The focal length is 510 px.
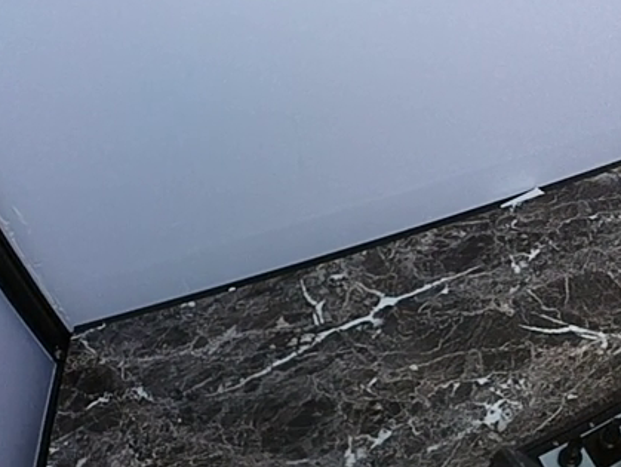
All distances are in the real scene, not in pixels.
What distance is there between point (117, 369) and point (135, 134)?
242 millimetres

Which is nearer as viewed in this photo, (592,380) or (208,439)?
(592,380)

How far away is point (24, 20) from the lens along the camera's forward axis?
0.387m

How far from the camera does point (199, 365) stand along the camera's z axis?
0.475m

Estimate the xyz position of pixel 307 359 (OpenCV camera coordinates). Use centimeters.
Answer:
(-0.2, 11.4, 45.4)

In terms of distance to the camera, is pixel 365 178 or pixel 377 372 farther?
pixel 365 178

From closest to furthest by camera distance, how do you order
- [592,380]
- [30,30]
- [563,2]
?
[592,380] < [30,30] < [563,2]

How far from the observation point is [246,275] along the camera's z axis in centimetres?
58.9

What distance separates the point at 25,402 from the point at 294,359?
0.314 meters

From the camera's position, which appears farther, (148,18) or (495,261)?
(495,261)

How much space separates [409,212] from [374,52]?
0.195 m

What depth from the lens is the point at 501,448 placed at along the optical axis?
33.9 cm

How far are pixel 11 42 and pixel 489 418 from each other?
0.528m

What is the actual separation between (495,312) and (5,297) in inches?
20.98

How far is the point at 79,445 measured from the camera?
1.371ft

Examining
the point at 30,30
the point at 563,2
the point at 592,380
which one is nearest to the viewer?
the point at 592,380

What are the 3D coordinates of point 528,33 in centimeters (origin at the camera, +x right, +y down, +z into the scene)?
(23.9, -21.4, 48.9)

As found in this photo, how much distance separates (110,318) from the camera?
1.870ft

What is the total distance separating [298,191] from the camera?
1.779ft

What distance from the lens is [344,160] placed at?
0.534m

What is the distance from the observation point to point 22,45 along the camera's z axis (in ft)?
1.311

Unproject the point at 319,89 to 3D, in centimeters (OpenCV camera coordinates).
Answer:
(0.9, -14.0, 48.5)

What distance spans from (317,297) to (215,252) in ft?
0.427
